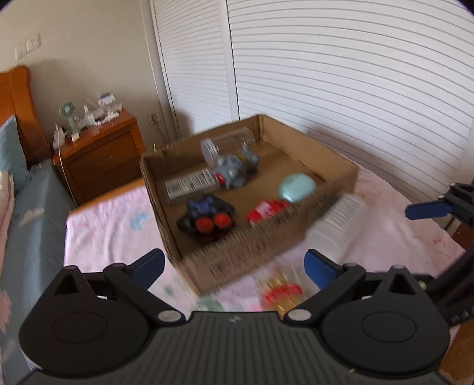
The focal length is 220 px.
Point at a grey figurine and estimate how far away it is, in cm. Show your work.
Location: (231, 170)
Opposite edges: (220, 183), (250, 150)
Apparent size = √((250 - 220)² + (183 - 150)²) = 45 px
Real size ≈ 7.2 cm
Depth = focal length × real size / apparent size = 220 × 7.2 / 45 = 35.2 cm
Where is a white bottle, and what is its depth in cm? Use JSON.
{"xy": [331, 234], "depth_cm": 20.6}
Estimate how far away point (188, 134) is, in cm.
139.2
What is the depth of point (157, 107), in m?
1.379
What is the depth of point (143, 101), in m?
1.290
